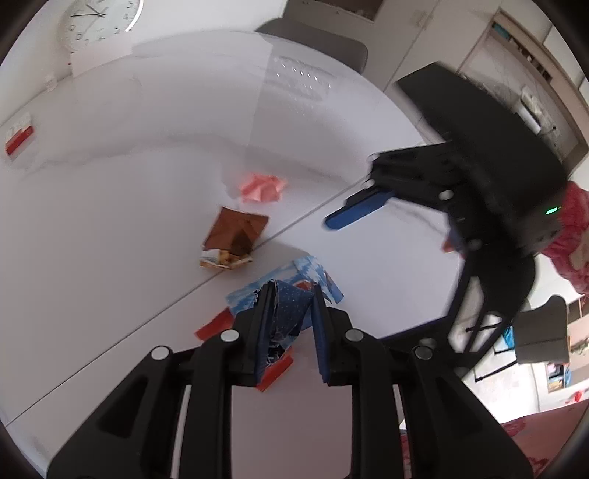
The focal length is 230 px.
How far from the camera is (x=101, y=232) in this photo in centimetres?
16.0

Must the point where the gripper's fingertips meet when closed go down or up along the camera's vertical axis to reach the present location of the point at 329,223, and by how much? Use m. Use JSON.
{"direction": "up", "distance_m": 0.047}

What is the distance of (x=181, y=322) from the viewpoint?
15.4 cm

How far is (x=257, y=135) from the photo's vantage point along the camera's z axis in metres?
0.273

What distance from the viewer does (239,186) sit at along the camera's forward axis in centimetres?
22.8

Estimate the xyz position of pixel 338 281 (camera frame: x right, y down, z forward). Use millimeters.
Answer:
(46, 40, 211)

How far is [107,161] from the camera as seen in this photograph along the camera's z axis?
19.2cm

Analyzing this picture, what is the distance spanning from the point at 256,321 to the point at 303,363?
110 millimetres

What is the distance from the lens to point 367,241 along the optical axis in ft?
0.799

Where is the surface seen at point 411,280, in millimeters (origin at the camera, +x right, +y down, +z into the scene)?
(143, 49, 239)

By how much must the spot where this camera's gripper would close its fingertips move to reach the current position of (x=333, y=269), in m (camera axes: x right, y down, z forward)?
(0.041, -0.005, 0.084)

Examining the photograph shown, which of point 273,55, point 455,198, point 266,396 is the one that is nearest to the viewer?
point 455,198

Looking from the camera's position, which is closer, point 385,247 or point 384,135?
point 385,247

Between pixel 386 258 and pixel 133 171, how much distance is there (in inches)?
11.93

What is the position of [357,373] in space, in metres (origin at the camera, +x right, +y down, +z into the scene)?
(0.021, 0.043, 0.061)

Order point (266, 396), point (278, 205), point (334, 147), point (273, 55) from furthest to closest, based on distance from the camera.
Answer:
point (273, 55) → point (334, 147) → point (278, 205) → point (266, 396)

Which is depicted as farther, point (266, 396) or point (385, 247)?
point (385, 247)

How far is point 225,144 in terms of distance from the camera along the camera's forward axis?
0.821 ft

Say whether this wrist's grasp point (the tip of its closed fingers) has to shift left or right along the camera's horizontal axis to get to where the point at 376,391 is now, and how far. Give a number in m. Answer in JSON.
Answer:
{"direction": "right", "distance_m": 0.024}

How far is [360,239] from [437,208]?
4.99 inches

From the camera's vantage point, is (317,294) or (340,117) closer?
(317,294)

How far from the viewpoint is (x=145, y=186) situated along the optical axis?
0.642ft

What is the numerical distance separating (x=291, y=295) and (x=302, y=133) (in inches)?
10.36

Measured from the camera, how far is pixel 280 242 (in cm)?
21.2

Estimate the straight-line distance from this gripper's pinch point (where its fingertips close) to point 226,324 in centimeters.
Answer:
6.5

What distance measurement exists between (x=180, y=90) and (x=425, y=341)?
44.0 cm

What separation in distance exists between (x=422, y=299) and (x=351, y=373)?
0.726 feet
